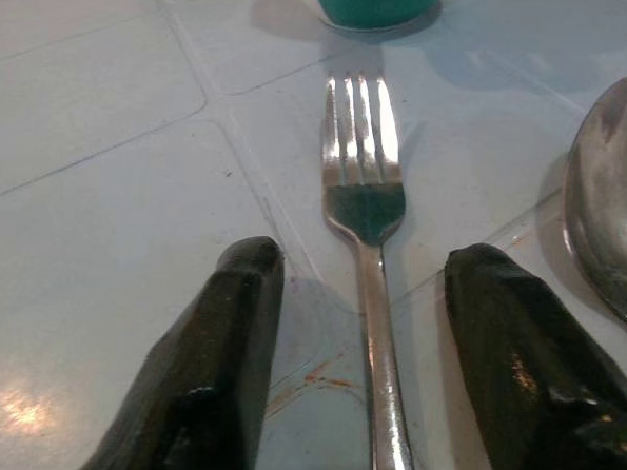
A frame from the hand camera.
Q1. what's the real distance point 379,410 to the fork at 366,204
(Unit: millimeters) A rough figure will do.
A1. 54 mm.

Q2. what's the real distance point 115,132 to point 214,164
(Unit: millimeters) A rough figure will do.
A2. 44 mm.

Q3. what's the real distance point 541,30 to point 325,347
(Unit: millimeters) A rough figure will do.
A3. 167 mm.

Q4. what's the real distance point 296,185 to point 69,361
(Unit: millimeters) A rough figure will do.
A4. 77 mm.

